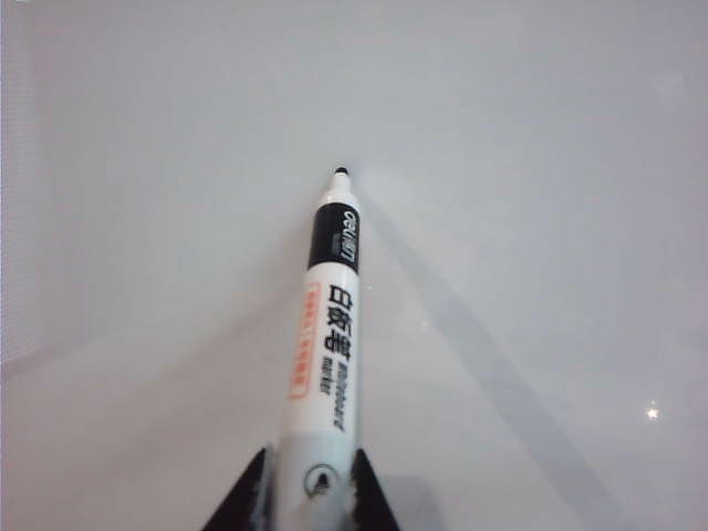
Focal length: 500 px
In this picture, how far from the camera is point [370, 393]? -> Estimated at 198 mm.
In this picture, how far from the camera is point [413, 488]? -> Estimated at 200 mm.
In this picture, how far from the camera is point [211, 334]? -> Estimated at 224 mm.
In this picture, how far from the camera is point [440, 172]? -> Estimated at 170 mm.
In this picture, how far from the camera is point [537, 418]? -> Estimated at 175 mm.
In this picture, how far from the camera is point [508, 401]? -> Estimated at 177 mm.
